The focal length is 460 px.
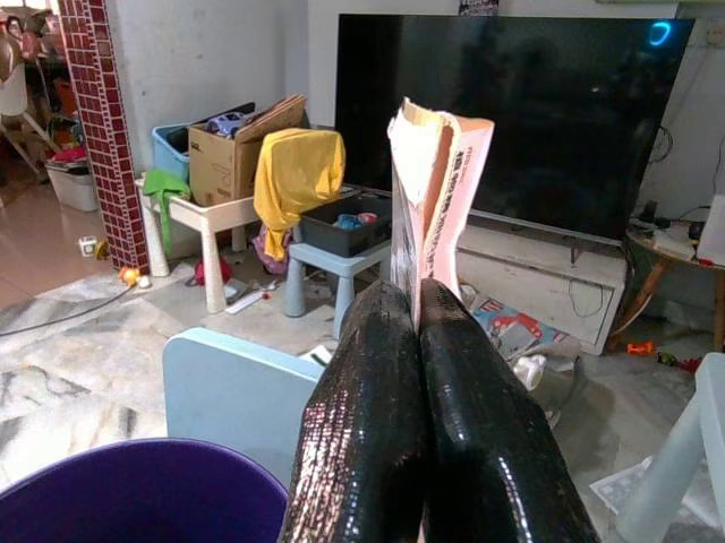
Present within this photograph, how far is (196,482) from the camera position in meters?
0.401

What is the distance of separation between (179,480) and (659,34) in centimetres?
152.7

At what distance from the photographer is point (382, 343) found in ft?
0.226

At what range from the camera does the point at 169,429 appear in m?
0.512

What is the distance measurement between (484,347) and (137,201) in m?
1.861

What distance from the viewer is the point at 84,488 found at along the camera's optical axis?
38.3 centimetres

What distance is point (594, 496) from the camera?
3.365 feet

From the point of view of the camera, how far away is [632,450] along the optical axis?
3.747ft

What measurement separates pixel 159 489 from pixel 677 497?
930mm

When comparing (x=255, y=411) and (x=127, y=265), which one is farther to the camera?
(x=127, y=265)

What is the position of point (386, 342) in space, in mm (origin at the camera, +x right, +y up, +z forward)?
(4, -12, 69)

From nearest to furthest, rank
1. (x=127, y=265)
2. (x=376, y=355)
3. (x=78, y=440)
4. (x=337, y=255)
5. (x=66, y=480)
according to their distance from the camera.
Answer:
(x=376, y=355) → (x=66, y=480) → (x=78, y=440) → (x=337, y=255) → (x=127, y=265)

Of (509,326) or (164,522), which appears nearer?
(164,522)

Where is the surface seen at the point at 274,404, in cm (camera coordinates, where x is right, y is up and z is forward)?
(-8.2, -13.2, 43.7)

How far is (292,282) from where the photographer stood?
155.2 cm

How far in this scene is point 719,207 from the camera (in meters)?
1.307

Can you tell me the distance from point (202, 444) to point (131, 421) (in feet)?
2.988

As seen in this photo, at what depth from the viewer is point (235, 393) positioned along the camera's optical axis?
45.6cm

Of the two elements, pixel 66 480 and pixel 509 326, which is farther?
pixel 509 326

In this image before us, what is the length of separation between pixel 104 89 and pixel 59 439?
109.6cm

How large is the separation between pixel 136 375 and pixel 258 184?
658 millimetres

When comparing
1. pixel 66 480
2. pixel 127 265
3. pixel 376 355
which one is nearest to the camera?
pixel 376 355

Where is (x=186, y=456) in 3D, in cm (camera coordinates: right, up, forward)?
(-15.1, -16.5, 39.6)
